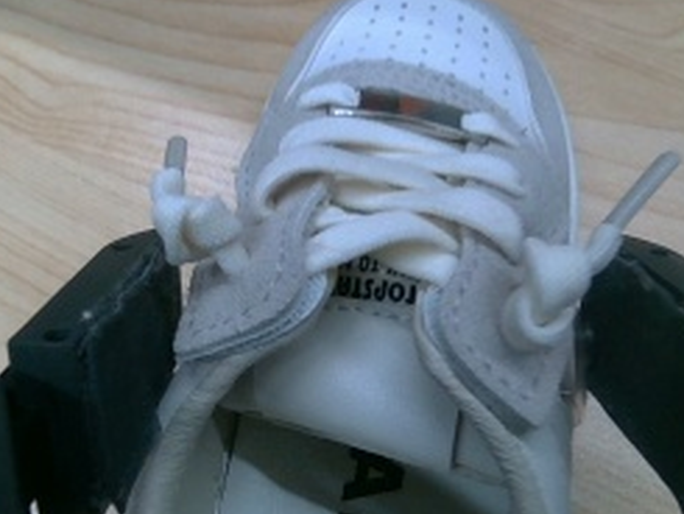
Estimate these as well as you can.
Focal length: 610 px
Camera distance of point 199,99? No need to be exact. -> 7 inches
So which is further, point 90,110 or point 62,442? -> Point 90,110
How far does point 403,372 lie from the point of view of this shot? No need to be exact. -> 3 inches
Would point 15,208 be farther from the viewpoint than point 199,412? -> Yes
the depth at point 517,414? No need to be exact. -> 3 inches
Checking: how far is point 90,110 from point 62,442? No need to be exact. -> 5 inches
